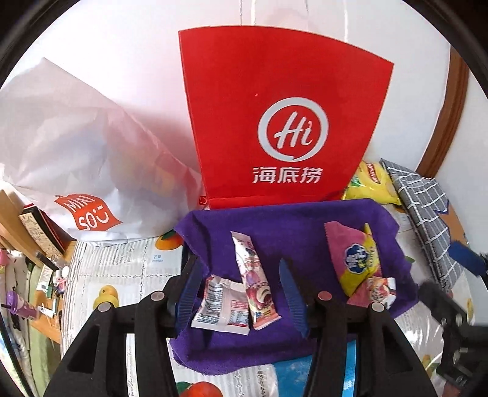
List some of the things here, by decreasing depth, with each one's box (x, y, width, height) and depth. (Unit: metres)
- yellow chip bag: [342, 161, 59, 44], 0.307 m
- purple cloth: [171, 199, 247, 176], 0.281 m
- pink yellow candy bag: [324, 221, 55, 76], 0.195 m
- small pink snack packet: [231, 231, 50, 99], 0.193 m
- white snack packet: [191, 275, 58, 60], 0.192 m
- pink snack stick package: [347, 282, 24, 26], 0.181 m
- red paper bag: [179, 26, 214, 182], 0.175 m
- small pink snack packet: [347, 276, 49, 34], 0.150 m

